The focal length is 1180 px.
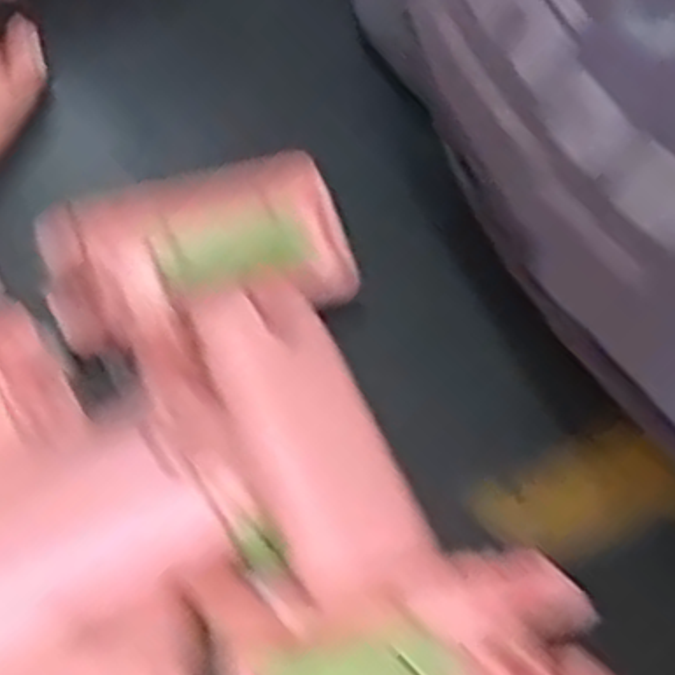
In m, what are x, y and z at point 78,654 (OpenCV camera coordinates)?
(-0.066, 0.081, 0.294)

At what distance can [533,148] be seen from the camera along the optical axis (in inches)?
12.11

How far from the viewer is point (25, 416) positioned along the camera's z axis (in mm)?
334

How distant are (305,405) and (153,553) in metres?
0.06

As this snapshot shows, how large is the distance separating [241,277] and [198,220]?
0.096 feet

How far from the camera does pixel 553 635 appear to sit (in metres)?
0.33

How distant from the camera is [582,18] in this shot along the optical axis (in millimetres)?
280

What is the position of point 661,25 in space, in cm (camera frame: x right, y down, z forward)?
(6.9, -6.6, 26.2)

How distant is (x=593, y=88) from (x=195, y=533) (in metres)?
0.15

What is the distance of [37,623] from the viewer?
0.971 feet

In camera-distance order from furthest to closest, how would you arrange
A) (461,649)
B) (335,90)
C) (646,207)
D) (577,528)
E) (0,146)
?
(335,90)
(0,146)
(577,528)
(461,649)
(646,207)

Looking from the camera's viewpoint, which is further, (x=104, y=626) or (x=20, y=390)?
(x=20, y=390)

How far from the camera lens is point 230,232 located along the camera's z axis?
0.39 meters

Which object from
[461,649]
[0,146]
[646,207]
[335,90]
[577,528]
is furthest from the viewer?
[335,90]

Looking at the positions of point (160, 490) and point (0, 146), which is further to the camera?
point (0, 146)

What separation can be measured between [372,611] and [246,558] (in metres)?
0.04

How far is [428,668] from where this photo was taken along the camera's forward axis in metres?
0.32

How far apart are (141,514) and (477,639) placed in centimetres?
9.7

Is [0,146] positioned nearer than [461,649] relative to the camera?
No

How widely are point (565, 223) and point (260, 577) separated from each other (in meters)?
0.12

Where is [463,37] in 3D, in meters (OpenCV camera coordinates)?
(0.033, -0.079, 0.321)

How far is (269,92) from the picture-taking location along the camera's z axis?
457mm

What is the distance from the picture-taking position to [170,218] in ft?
1.27
